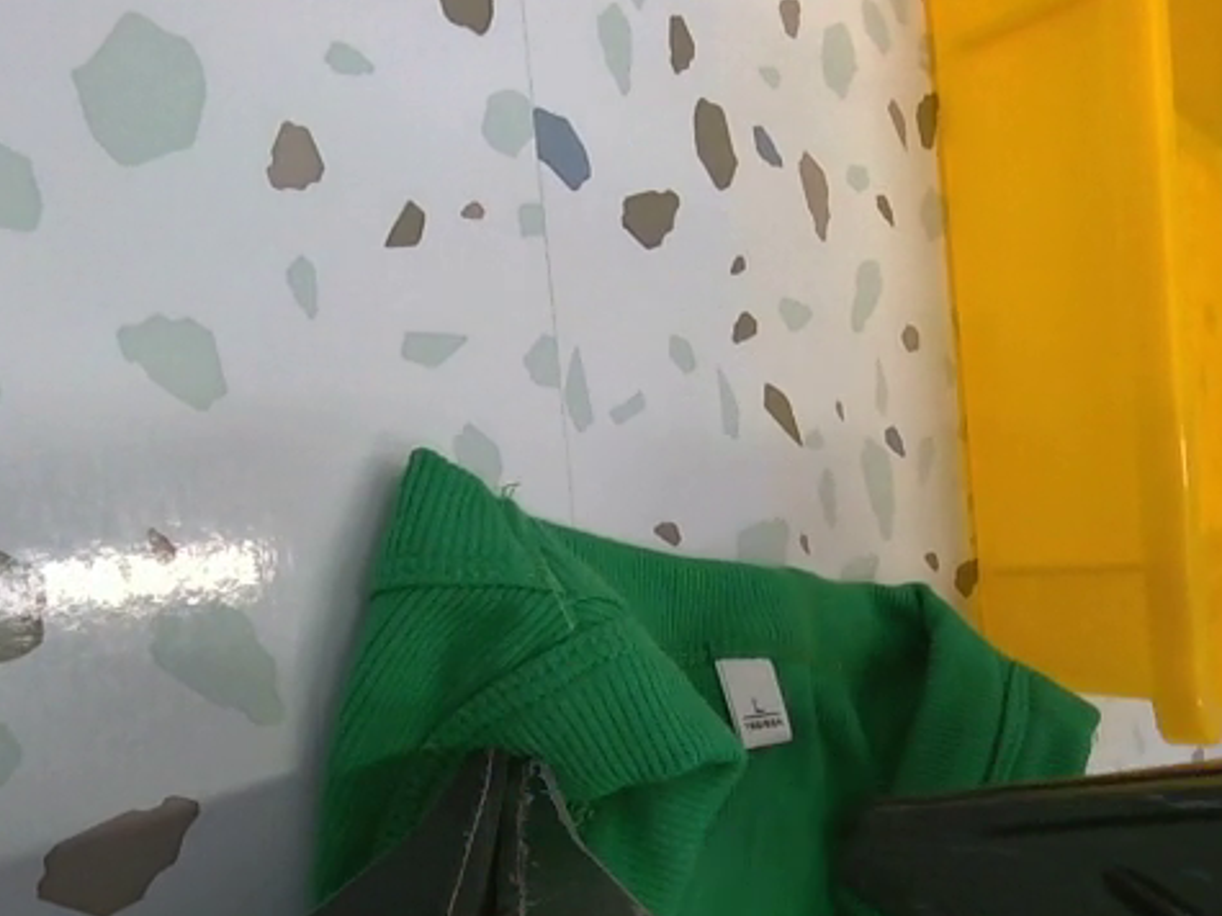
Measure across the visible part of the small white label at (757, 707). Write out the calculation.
Real span ≈ 1.8 cm
Edge pixels: (741, 659), (770, 745)
Span in pixels = √((770 − 741)² + (745 − 659)²) = 91 px
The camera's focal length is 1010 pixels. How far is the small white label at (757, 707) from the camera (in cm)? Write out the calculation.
Depth = focal length × real span / span in pixels = 1010 × 1.8 / 91 = 20.0 cm
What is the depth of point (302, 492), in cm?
14.6
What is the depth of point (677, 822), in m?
0.154
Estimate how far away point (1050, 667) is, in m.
0.286
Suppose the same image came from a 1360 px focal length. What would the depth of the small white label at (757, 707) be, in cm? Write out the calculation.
Depth = focal length × real span / span in pixels = 1360 × 1.8 / 91 = 26.9 cm
